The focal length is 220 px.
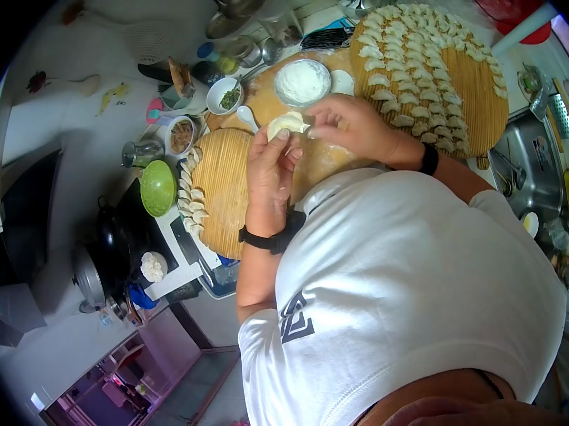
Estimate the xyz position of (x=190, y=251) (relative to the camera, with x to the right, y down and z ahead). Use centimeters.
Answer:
(-36.1, 14.1, 77.0)

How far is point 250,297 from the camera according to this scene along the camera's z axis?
1.188 ft

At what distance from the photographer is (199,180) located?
66.4 cm

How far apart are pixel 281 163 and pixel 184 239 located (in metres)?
0.578

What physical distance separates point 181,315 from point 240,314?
2.244 meters

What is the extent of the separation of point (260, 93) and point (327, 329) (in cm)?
61.2

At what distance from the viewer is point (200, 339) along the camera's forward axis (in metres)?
1.989

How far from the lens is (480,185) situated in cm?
25.1

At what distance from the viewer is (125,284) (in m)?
0.717

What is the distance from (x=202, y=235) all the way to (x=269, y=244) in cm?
45.4

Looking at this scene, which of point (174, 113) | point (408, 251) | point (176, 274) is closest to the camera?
point (408, 251)

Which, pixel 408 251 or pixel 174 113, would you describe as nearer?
pixel 408 251

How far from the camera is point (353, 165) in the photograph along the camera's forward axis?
0.520m

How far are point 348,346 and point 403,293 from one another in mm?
62

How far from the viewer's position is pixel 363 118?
25.0 cm

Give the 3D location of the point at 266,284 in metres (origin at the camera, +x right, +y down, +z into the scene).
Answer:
(-0.031, 0.120, 0.356)

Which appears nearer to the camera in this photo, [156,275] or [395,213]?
[395,213]

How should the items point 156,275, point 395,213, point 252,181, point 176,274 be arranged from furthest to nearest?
point 176,274 > point 156,275 > point 252,181 > point 395,213

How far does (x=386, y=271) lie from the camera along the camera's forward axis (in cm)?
16.6

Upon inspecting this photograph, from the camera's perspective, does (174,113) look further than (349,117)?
Yes

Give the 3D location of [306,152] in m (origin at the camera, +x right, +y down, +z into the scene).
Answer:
(0.054, -0.156, 0.543)

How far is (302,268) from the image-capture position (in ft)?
0.815

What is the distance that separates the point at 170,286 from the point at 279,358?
854mm
